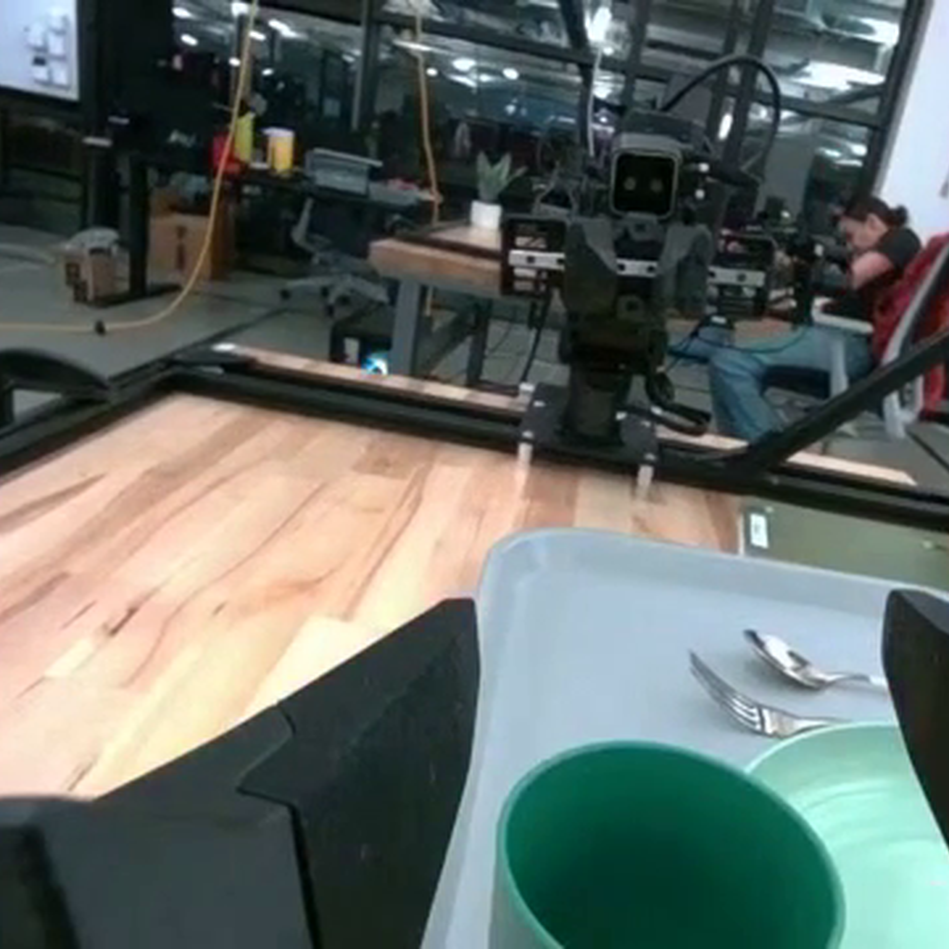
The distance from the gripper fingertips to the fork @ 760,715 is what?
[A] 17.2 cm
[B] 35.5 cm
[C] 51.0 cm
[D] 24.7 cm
[B]
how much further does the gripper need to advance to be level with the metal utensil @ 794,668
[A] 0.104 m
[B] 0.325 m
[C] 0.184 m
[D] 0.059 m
[B]
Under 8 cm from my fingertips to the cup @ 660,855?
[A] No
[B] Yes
[A]
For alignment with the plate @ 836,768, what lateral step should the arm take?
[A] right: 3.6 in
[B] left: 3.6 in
[A]
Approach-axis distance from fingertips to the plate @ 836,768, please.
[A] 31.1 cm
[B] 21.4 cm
[B]
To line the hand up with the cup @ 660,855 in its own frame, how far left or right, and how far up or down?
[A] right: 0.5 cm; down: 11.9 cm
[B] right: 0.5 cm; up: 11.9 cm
[A]
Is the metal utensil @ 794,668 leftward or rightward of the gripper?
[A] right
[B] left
[A]
